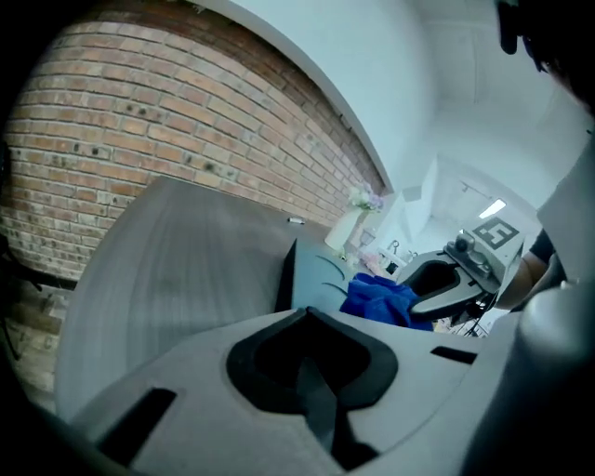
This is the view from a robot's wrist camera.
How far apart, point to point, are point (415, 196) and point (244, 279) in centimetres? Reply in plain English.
Roughly 183.9 cm.
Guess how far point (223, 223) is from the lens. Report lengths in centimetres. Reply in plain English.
It's roughly 35.9 cm from the lens.
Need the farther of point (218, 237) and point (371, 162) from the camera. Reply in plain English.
Probably point (371, 162).
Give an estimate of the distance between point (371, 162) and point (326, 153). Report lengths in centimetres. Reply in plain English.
It's about 52.8 cm.
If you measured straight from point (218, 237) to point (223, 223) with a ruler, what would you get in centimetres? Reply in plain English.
About 8.0 cm, straight-line.
